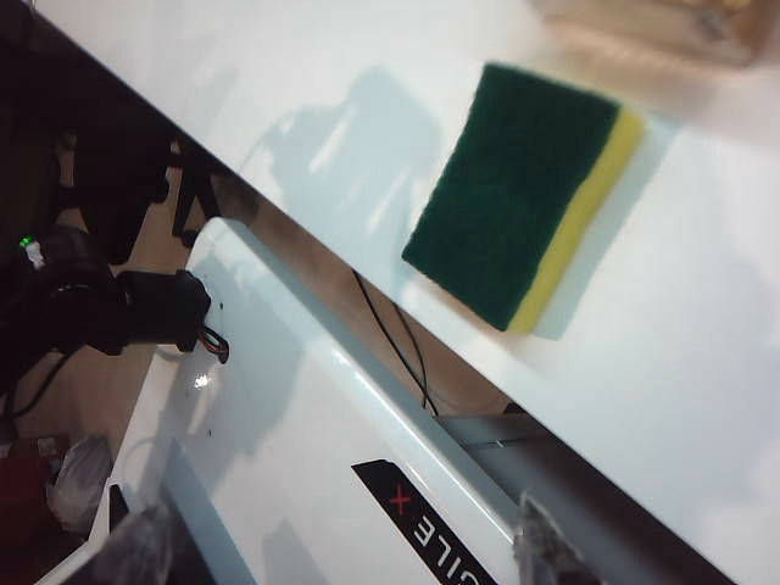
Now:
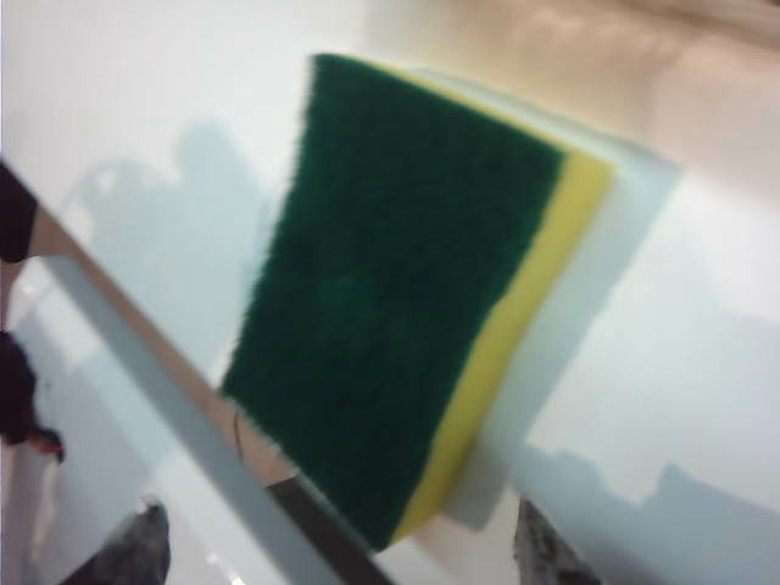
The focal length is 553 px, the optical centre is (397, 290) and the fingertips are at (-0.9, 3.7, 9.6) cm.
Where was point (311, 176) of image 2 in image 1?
[476, 127]
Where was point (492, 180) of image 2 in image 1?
[582, 119]
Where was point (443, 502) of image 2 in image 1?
[535, 324]
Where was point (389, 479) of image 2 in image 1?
[512, 285]
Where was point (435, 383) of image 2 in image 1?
[544, 228]
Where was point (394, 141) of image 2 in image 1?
[527, 106]
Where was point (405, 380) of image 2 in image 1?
[525, 231]
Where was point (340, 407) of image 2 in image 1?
[483, 254]
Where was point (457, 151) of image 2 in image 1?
[563, 107]
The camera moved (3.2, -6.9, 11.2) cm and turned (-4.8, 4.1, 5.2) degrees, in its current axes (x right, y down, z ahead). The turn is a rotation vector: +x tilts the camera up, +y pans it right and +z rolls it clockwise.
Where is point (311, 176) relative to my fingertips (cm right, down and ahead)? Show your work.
In image 1: (476, 127)
Lens distortion: small
With the camera's turn undone = (476, 127) rotated by (4.8, -4.1, -5.2) degrees = (420, 72)
Shift in x = 420 - 311 = 109 px
Pixels from centre = 420 - 397 = 23 px
Depth = (focal length * move right - pixels from centre * move ahead) / shift = (553 * 3.2 - 23 * 11.2) / 109 = (1769.6 - 257.6) / 109 = 1512 / 109 = 13.9 cm
Right of the camera = (x - centre x) * depth / focal length = (311 - 397) * 13.9 / 553 = -2.2 cm
Down from the camera = (y - centre y) * depth / focal length = (176 - 290) * 13.9 / 553 = -2.9 cm
Offset = (right, down, depth) - fingertips = (-2.2, -2.9, 13.9) - (-0.9, 3.7, 9.6) = (-1.3, -6.6, 4.3) cm
Between the fingers? no
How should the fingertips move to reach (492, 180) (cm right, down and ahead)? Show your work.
In image 1: (582, 119)
Lens distortion: small
With the camera's turn undone = (582, 119) rotated by (4.8, -4.1, -5.2) degrees = (526, 56)
Shift in y = 56 - 180 = -124 px
Pixels from centre = 56 - 290 = -234 px
Depth = (focal length * move down - pixels from centre * move ahead) / shift = (553 * (-6.9) - (-234) * 11.2) / (-124) = (-3815.7 - (-2620.8)) / (-124) = -1194.9 / (-124) = 9.6 cm
Right of the camera = (x - centre x) * depth / focal length = (492 - 397) * 9.6 / 553 = 1.6 cm
Down from the camera = (y - centre y) * depth / focal length = (180 - 290) * 9.6 / 553 = -1.9 cm
Offset = (right, down, depth) - fingertips = (1.6, -1.9, 9.6) - (-0.9, 3.7, 9.6) = (2.5, -5.6, 0.0) cm
Between the fingers? no
